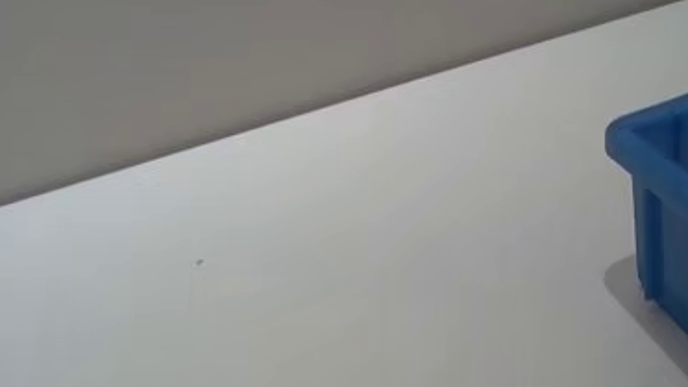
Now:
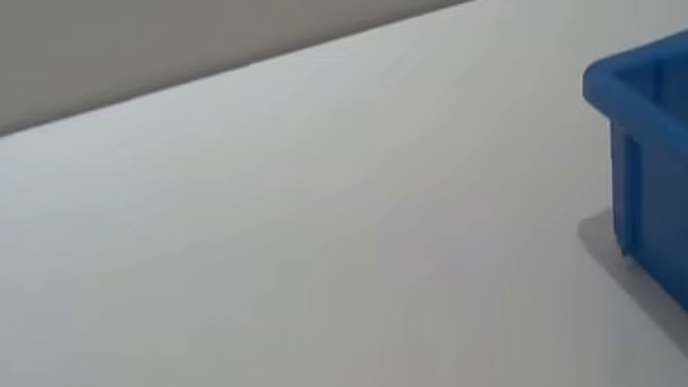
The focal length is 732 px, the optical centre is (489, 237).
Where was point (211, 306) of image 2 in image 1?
[261, 343]
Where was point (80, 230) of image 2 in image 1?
[142, 270]
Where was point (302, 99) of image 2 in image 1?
[346, 146]
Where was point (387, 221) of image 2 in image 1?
[424, 264]
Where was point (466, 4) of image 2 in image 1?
[502, 54]
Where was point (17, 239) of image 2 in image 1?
[85, 279]
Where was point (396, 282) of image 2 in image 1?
[432, 322]
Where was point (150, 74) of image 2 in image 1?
[206, 123]
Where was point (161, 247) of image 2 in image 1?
[216, 287]
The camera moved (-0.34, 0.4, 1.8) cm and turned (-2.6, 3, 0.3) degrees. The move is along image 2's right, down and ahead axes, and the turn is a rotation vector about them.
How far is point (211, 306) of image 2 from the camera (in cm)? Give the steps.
In image 1: (261, 343)
Lens distortion: small
Without the rotation = (261, 343) rotated by (2.6, -3, -0.3) degrees = (220, 312)
Shift in x = 220 - 211 = 9 px, too small to triangulate
Depth by eye ≈ 26.8 cm
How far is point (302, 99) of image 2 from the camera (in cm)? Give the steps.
In image 1: (346, 146)
Lens distortion: small
Without the rotation = (346, 146) rotated by (2.6, -3, -0.3) degrees = (304, 112)
Shift in y = 112 - 99 = 13 px
Pixels from centre = 112 - 237 = -125 px
Depth = (focal length · move down - pixels from centre · move ahead) / shift = (732 · 0.4 - (-125) · 1.8) / 13 = (292.8 - (-225)) / 13 = 517.8 / 13 = 39.8 cm
